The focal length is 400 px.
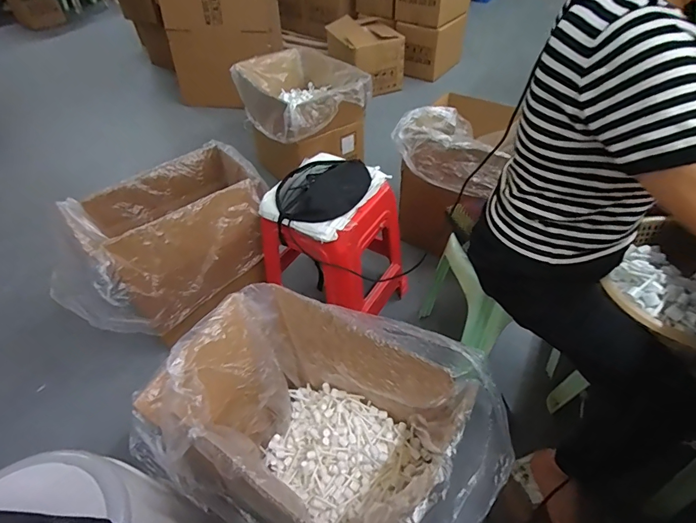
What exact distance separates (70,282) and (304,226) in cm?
71.6

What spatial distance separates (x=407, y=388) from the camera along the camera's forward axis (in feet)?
2.59

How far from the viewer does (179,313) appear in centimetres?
115.7

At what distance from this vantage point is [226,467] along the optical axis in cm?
61.6

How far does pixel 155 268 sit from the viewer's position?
1078 millimetres

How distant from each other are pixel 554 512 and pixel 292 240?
33.25 inches

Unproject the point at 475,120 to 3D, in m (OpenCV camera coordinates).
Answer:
(0.472, -0.525, 1.499)

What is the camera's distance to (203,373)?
79.1 cm

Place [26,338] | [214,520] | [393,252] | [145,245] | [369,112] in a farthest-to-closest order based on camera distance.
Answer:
[369,112] > [26,338] > [393,252] > [145,245] > [214,520]

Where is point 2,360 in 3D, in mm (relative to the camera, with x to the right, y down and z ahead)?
(-1228, 353, 1432)

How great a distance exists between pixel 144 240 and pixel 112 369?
769 mm

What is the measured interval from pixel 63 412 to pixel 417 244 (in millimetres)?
1418

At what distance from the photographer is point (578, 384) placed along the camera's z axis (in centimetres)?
105.8

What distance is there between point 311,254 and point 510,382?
0.74 m

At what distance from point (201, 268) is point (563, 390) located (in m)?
1.05

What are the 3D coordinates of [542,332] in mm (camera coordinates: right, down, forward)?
(378, 137, 782)

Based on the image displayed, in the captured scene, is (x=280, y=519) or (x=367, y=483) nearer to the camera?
(x=280, y=519)

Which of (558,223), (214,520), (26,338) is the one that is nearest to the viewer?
(558,223)

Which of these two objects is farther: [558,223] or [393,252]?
[393,252]

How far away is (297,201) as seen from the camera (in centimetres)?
103.4

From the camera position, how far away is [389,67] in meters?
2.39

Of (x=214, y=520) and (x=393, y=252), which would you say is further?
(x=393, y=252)

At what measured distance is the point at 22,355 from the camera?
1.45 m
